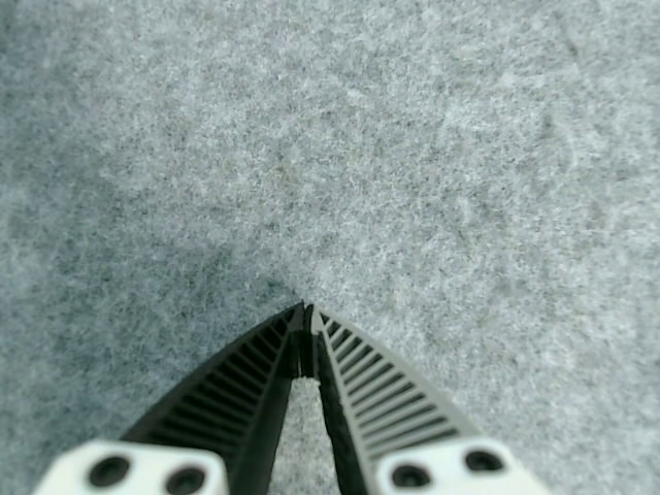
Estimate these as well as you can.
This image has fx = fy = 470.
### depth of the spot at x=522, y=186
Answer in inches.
6 inches or so.

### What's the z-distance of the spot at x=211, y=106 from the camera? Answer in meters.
Roughly 0.15 meters.

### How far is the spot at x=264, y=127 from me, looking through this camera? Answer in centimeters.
15 centimeters, roughly.

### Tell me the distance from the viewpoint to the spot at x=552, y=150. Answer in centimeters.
Estimated at 14 centimeters.

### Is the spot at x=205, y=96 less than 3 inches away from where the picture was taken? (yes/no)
no

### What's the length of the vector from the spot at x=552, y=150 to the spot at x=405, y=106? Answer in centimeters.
~5 centimeters

